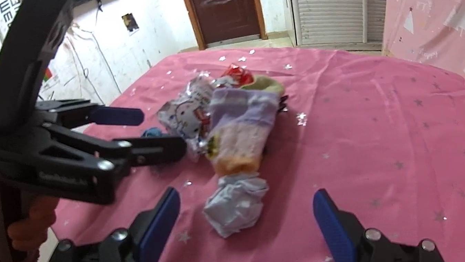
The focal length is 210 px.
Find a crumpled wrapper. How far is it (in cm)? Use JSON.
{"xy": [236, 207], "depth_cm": 12.1}
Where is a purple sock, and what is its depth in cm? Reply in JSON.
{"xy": [240, 132], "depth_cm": 14.5}
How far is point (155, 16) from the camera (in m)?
2.024
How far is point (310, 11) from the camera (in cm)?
169.3
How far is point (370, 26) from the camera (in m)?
1.709
